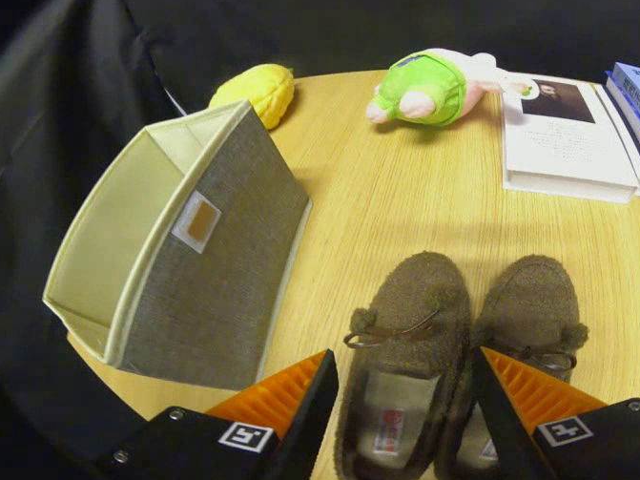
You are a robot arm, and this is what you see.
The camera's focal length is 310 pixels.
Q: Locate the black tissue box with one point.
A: Black tissue box not visible
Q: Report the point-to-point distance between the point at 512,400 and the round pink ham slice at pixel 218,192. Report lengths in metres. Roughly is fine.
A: Round pink ham slice not found
